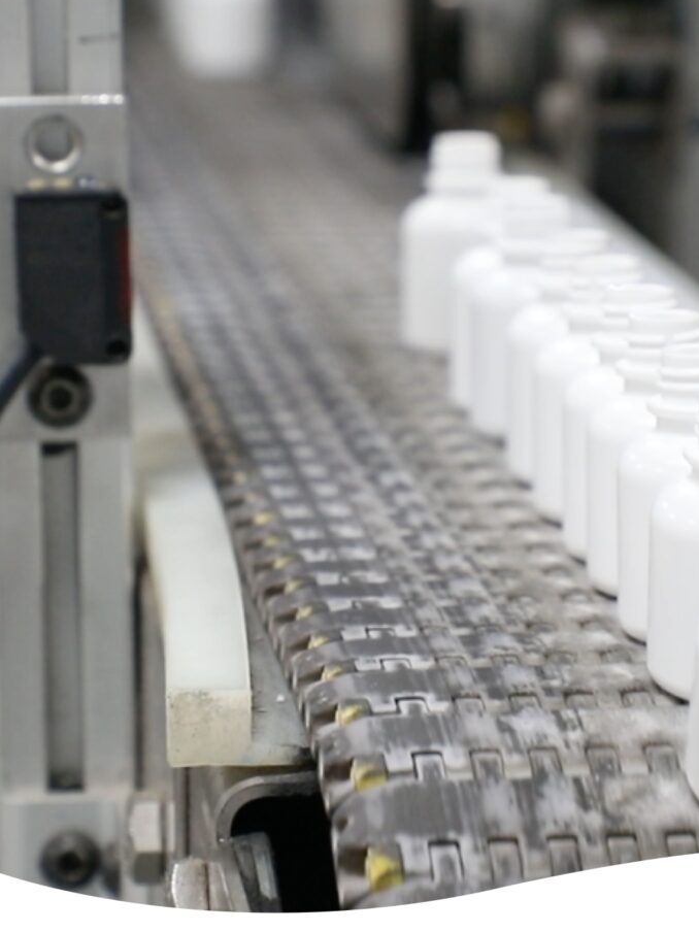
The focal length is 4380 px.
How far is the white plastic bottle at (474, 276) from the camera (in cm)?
92.3
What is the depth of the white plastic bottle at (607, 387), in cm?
82.5
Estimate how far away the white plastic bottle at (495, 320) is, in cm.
90.0
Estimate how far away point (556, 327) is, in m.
0.869
